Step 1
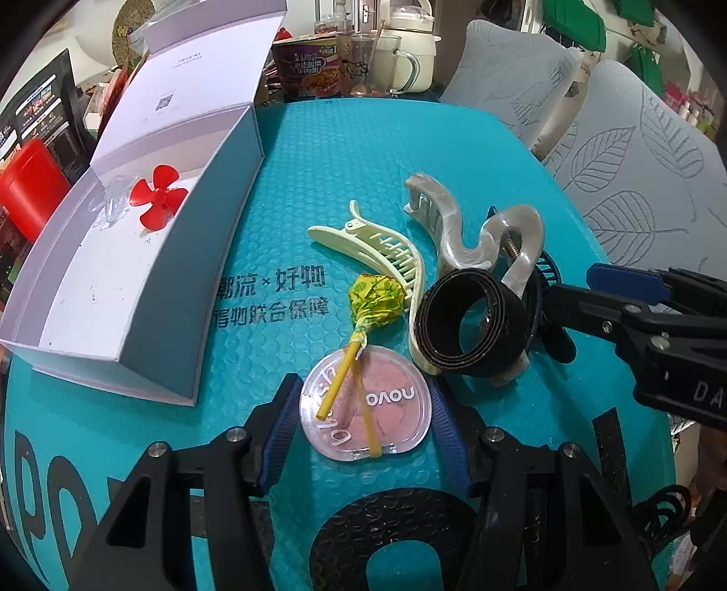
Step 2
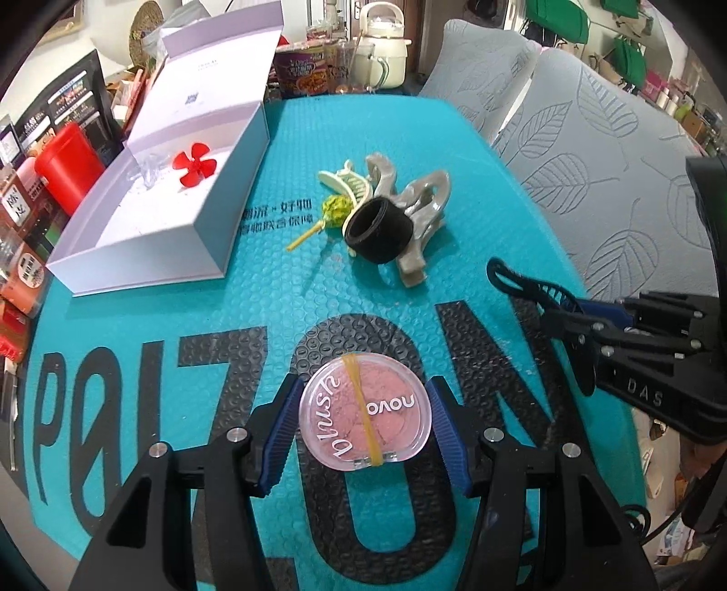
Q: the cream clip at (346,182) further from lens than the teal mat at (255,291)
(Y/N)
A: Y
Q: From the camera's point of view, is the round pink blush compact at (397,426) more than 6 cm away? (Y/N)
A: Y
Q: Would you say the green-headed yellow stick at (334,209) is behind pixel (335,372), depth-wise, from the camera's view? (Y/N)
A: Y
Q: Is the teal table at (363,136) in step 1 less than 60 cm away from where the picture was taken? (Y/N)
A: Y
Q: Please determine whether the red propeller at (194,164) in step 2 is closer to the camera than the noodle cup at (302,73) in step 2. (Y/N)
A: Y
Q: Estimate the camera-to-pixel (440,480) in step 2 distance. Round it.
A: 13 cm
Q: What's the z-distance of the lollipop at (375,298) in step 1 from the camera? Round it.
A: 12 cm
